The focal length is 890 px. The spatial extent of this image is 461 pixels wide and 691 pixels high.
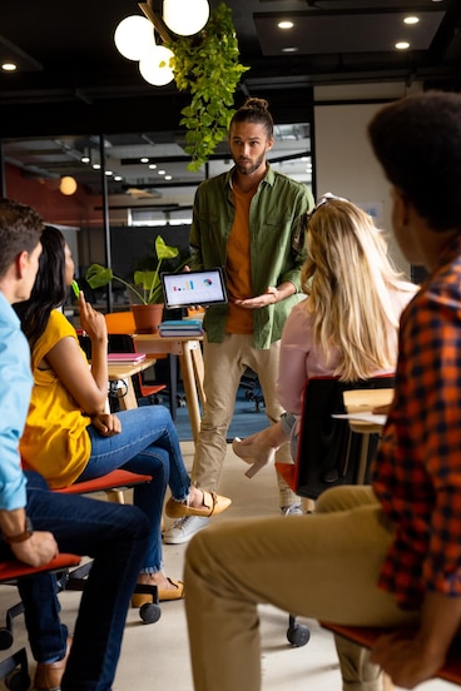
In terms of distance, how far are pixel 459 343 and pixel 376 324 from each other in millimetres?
1368

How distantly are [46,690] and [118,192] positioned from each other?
9324 millimetres

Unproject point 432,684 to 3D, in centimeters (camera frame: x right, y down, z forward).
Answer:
(55, 93, 241)

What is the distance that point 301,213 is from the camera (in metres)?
3.99

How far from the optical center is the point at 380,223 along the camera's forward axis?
31.9 ft

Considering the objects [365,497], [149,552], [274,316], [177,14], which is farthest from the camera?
[177,14]

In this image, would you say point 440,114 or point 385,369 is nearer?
point 440,114

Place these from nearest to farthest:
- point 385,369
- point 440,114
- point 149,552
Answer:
point 440,114
point 385,369
point 149,552

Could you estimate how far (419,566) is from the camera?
4.16 feet

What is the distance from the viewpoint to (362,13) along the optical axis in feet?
23.1

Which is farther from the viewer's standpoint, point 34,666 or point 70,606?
point 70,606

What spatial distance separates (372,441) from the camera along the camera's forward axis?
2431mm

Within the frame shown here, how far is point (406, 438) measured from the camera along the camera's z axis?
1255 millimetres

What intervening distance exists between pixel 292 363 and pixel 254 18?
5225 millimetres

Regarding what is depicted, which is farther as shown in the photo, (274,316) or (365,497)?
(274,316)

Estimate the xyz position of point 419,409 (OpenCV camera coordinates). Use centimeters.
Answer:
(25, 9, 117)

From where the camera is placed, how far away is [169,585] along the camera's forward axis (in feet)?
10.3

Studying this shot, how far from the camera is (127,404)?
445cm

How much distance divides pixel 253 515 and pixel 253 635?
272 cm

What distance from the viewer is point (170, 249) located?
6.03 meters

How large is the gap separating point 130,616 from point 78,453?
71cm

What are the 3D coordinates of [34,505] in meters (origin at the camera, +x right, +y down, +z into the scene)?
(-0.45, 0.37, 2.04)

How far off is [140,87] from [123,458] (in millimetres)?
7719
